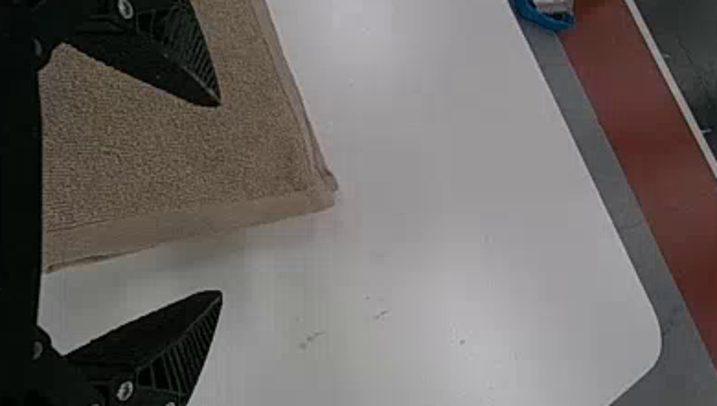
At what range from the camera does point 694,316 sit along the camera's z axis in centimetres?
170.8

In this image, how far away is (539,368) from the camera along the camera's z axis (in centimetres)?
30.0

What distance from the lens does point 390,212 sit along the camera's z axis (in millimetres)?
293

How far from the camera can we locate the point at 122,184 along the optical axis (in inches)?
8.80

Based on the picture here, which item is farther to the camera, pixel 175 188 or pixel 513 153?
pixel 513 153

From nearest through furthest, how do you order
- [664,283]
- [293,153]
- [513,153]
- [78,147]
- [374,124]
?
[78,147], [293,153], [374,124], [513,153], [664,283]

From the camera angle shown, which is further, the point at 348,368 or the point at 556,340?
the point at 556,340

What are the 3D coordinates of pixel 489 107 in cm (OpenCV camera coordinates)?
(12.4, -9.1, 37.1)

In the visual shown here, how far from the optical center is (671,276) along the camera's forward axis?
1.72m

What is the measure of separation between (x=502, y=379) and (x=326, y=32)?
0.984ft

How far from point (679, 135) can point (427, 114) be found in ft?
8.32

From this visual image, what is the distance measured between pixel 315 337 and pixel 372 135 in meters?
0.15

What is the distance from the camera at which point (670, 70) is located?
7.668ft

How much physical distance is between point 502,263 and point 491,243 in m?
0.02

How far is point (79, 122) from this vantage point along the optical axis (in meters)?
0.22

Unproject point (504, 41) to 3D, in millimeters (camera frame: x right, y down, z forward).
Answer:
(154, -170, 409)

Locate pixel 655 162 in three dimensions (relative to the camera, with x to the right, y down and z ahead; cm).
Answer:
(152.0, -20.7, 196.0)

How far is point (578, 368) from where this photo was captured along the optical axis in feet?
1.03

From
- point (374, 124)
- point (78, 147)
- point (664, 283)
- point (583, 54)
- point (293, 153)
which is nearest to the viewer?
point (78, 147)

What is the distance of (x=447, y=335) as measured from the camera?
10.98 inches

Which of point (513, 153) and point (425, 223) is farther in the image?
point (513, 153)

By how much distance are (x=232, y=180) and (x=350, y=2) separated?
201 millimetres

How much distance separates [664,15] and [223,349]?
11.253 ft
